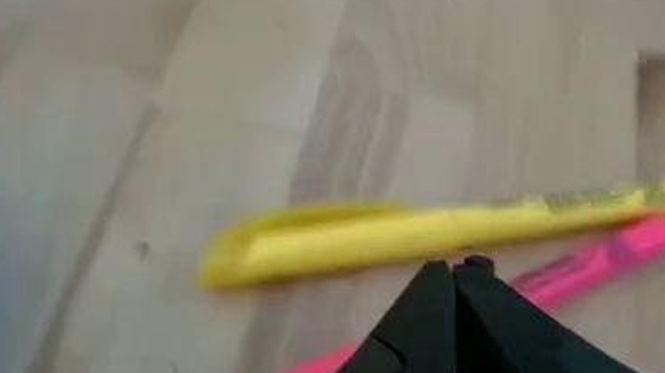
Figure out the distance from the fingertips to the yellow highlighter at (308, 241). 2.0 inches
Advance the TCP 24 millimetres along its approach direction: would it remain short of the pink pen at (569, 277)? yes
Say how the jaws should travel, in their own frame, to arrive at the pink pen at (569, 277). right 1.4 inches; down 0.9 inches; forward 1.5 inches
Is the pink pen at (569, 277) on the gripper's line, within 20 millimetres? no
